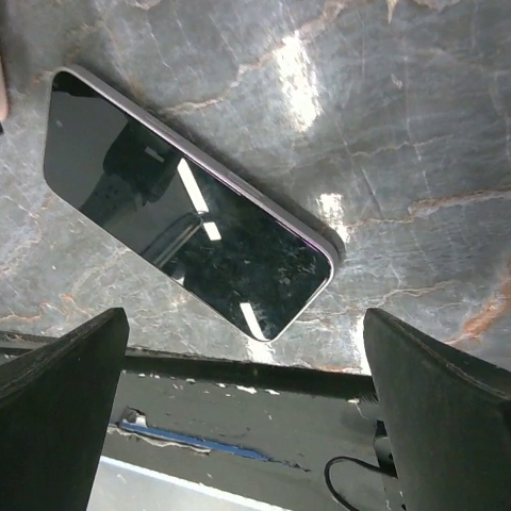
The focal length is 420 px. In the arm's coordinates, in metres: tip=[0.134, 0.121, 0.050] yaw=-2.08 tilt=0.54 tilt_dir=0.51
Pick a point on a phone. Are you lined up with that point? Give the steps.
Phone: at (225, 242)
Going straight down, the gripper lands at: (283, 263)
Gap right in the image ~ -0.028 m
Gap up in the image ~ 0.003 m
Image right, in the arm's axes = (cos(yaw), sin(yaw)) = (cos(-2.08), sin(-2.08)) = (-0.487, -0.873)
Image up, in the arm's axes = (-sin(yaw), cos(yaw)) = (0.873, -0.487)
Move = gap right * image right + gap up * image up = -0.028 * (-0.487, -0.873) + 0.003 * (0.873, -0.487) = (0.016, 0.023) m
Target = tip + move = (0.134, 0.121) + (0.016, 0.023) = (0.150, 0.144) m
Length of the move = sqrt(0.016**2 + 0.023**2) = 0.028 m
Lined up (within 0.02 m)? 0.028 >= 0.02, so no
